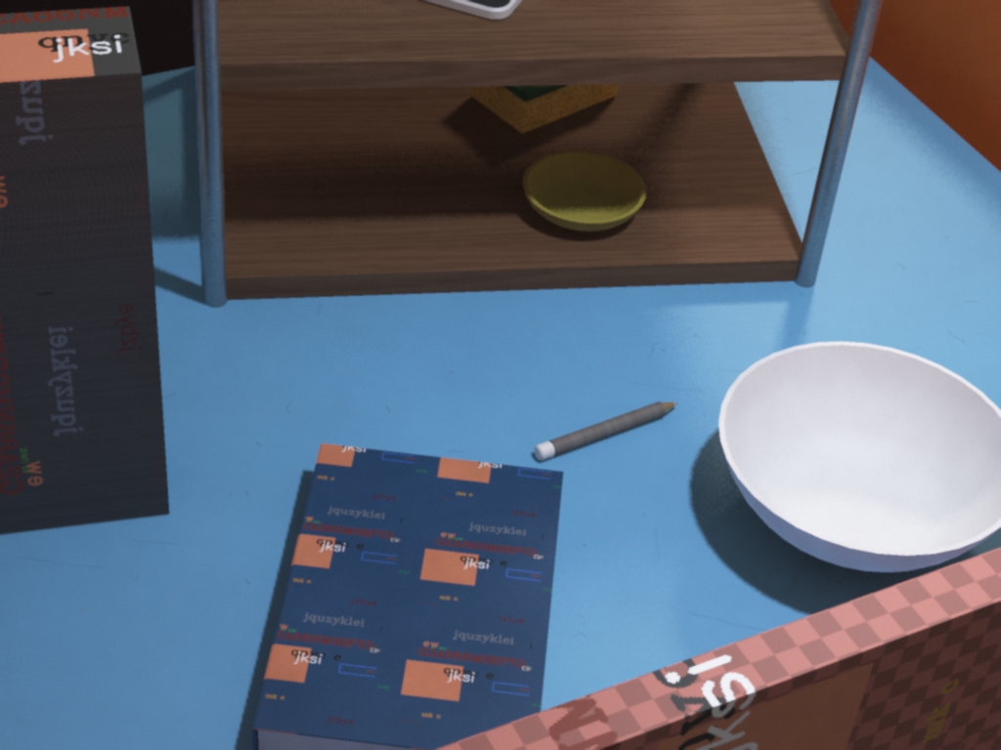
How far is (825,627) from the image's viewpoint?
2.011ft

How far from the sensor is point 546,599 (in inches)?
37.71

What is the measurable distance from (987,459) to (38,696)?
1.740ft

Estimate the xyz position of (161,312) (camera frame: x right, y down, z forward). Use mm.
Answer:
(-208, -38, 1141)

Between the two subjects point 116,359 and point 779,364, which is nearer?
point 116,359

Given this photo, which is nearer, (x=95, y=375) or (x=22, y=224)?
(x=22, y=224)

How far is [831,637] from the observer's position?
0.610m

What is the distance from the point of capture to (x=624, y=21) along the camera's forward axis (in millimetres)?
1107

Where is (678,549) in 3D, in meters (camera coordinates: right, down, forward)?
(0.098, 0.096, 1.023)

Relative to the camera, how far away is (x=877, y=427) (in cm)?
108.7

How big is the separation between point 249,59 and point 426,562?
30.5 cm

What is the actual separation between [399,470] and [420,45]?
0.248 meters

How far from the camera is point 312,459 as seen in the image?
1.055m

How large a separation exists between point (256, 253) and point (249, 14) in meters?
0.157

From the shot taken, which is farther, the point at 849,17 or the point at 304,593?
the point at 849,17

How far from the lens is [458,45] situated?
3.524 ft

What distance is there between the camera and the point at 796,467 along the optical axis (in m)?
1.072
